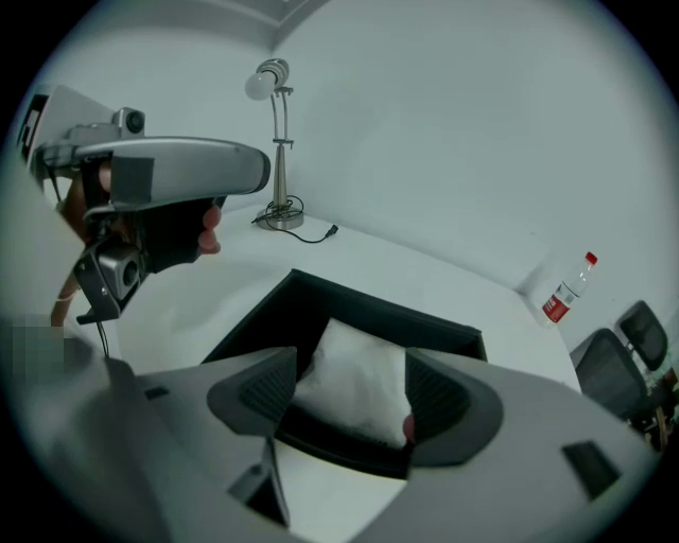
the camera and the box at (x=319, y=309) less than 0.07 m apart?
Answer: no
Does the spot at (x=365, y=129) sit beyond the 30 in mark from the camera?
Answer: no
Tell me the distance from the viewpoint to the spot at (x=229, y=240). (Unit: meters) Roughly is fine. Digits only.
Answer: 0.37
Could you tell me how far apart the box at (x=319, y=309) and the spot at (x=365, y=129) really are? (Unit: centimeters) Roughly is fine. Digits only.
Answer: 49
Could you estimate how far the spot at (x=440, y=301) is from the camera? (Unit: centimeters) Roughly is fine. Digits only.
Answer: 29
